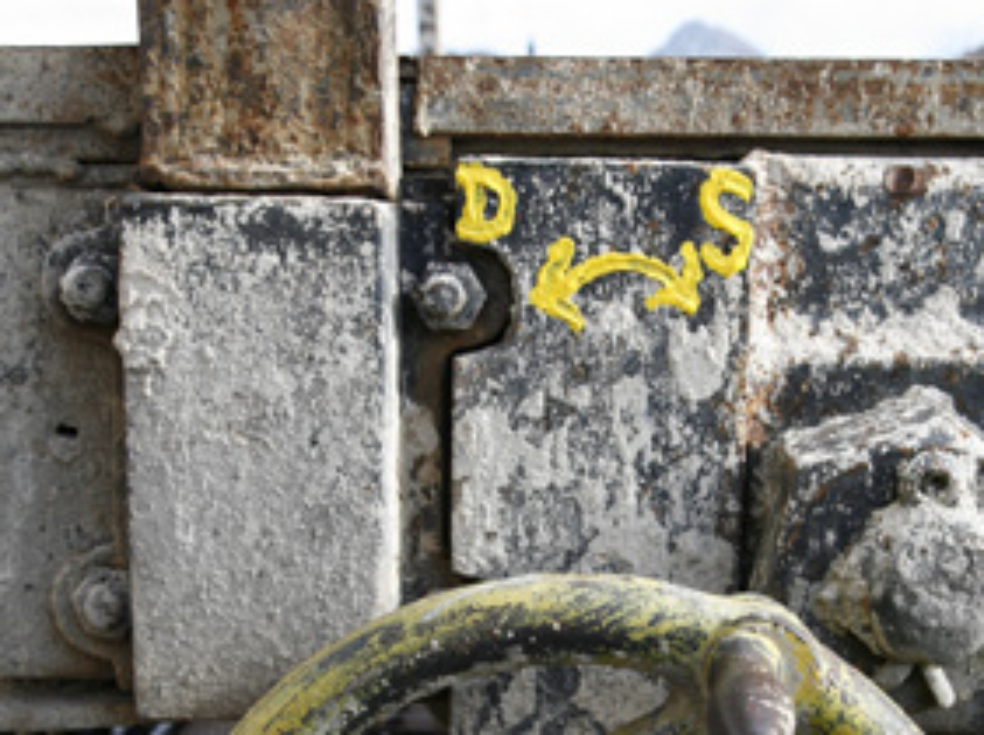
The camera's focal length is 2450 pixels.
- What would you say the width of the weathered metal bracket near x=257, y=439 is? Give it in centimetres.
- 13.1 centimetres
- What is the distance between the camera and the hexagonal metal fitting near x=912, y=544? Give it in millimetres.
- 1136 millimetres
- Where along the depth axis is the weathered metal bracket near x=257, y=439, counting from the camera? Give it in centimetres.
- 119.6 centimetres
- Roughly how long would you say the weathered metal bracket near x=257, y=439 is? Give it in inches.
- 9.9 inches
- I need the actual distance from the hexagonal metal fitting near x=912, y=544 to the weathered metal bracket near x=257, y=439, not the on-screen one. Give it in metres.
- 0.323 metres
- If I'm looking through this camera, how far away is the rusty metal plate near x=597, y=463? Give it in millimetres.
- 1206 millimetres
